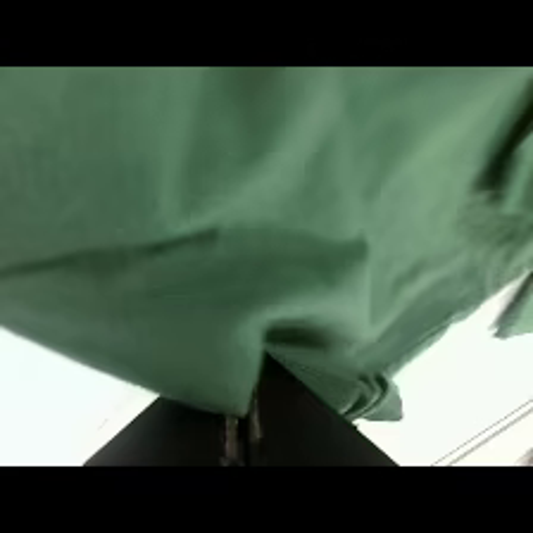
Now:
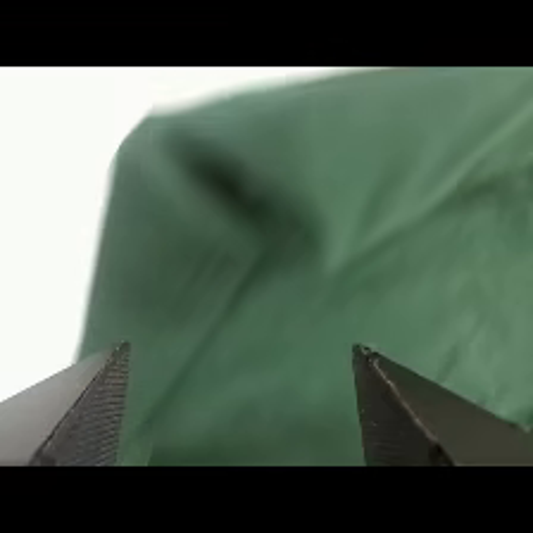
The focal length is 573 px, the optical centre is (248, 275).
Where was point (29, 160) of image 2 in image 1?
out of view
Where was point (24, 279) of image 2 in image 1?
out of view
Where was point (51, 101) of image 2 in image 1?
out of view
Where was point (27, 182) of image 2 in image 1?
out of view
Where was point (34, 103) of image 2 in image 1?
out of view
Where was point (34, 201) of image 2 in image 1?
out of view
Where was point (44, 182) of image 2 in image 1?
out of view
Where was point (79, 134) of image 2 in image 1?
out of view
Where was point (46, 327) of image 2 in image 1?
out of view
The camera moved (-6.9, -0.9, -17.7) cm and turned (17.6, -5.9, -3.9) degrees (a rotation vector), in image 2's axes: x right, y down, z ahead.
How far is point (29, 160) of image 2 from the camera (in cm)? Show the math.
Same point in image 1: out of view, so can't triangulate
Estimated depth ≈ 24.2 cm
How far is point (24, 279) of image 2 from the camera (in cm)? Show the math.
Same point in image 1: out of view, so can't triangulate
Estimated depth ≈ 25.9 cm
